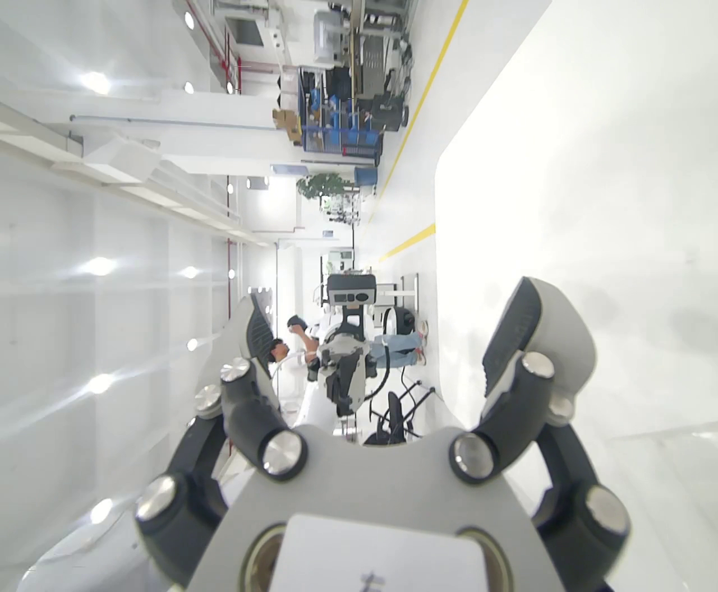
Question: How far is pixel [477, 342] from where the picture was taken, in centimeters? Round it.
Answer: 43

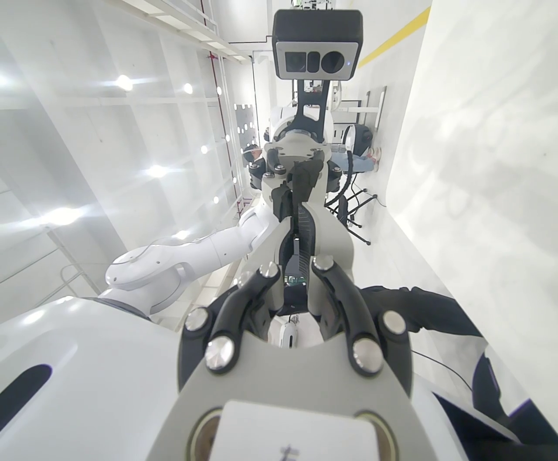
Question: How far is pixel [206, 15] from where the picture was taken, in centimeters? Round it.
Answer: 520

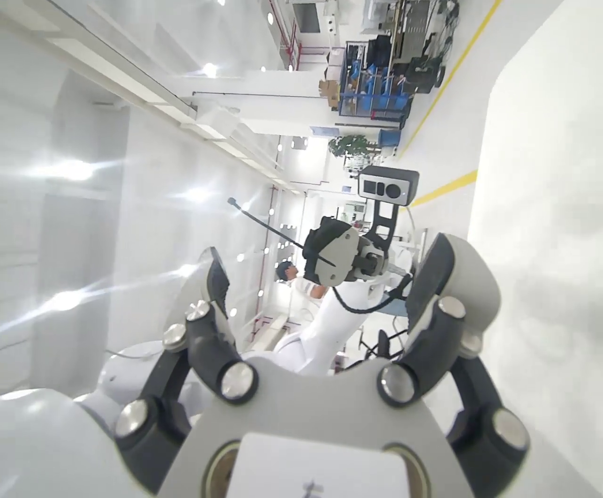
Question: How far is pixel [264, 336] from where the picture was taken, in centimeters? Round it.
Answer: 676

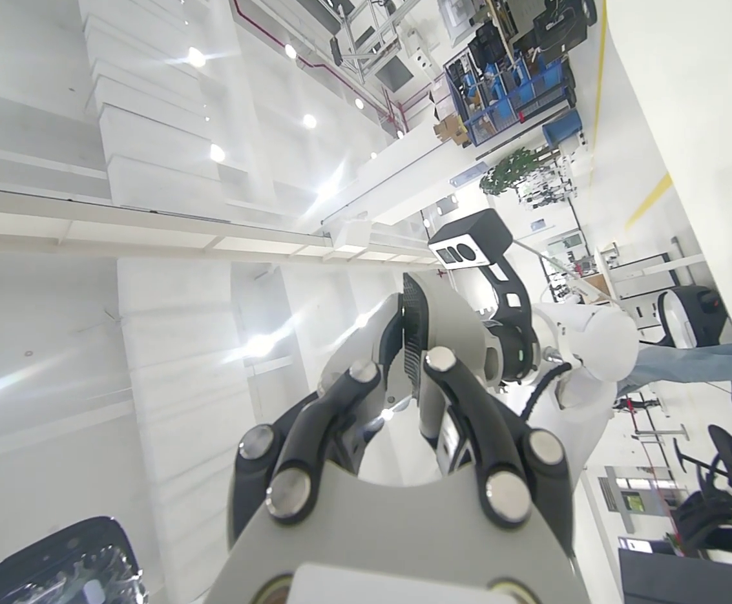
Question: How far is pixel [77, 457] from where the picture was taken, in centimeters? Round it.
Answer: 379

